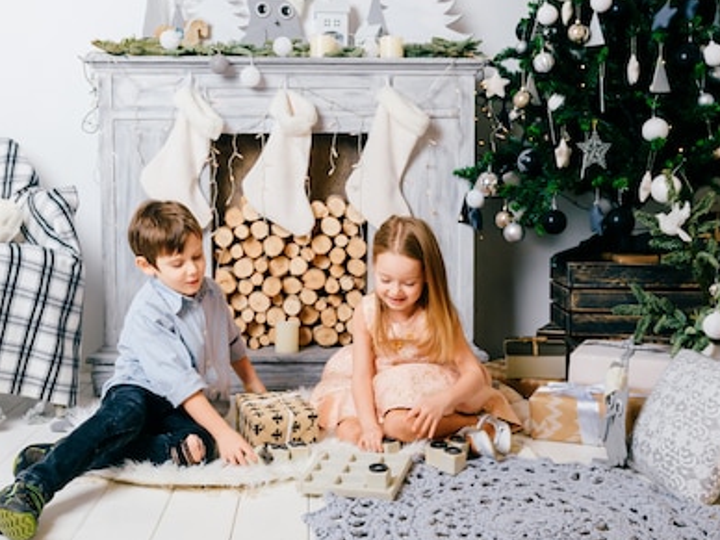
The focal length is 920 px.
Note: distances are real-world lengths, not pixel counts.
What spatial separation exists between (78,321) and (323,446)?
3.06 ft

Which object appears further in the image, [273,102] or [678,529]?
[273,102]

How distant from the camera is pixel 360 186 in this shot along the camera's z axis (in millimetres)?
3296

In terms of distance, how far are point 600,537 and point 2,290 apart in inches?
72.1

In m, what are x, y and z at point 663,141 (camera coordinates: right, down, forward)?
(0.96, -0.41, 2.88)

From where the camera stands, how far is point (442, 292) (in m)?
2.56

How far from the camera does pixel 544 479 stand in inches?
88.6

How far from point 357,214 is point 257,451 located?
1.16 m

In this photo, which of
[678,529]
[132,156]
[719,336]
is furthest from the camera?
[132,156]

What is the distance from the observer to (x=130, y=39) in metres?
3.14

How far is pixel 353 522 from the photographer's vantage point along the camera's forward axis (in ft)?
6.58

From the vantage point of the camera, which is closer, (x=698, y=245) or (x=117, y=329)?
(x=698, y=245)

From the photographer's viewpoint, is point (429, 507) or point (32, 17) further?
point (32, 17)

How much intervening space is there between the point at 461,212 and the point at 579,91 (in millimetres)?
591

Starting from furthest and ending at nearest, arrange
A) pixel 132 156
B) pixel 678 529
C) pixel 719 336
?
pixel 132 156 > pixel 719 336 > pixel 678 529

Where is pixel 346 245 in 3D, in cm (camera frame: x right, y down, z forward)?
(-5, -9, 337)

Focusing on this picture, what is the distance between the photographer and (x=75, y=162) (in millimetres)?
3580

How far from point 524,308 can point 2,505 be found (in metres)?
2.34

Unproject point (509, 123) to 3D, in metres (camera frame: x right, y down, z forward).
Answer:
(0.54, -0.53, 3.28)

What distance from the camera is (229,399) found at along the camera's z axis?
284cm

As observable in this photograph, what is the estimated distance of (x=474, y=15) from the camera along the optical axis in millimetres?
3631

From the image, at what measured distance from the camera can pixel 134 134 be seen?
10.5 ft

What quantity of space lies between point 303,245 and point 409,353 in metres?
0.84
